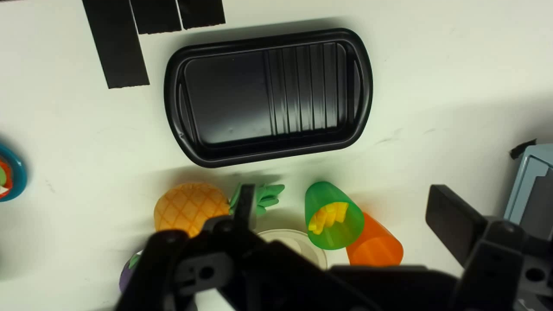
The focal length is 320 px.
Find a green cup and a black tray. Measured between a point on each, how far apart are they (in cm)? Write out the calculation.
Green cup: at (340, 234), depth ≈ 44.4 cm
Black tray: at (269, 94), depth ≈ 41.8 cm
Offset across the image ≈ 21.6 cm
Depth offset = 44.4 − 41.8 = 2.6 cm
Straight-line distance = √(offset across the image² + depth offset²) = √(21.6² + 2.6²) = 21.8 cm
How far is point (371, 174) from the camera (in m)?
0.484
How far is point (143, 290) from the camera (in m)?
0.085
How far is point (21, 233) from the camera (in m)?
0.460
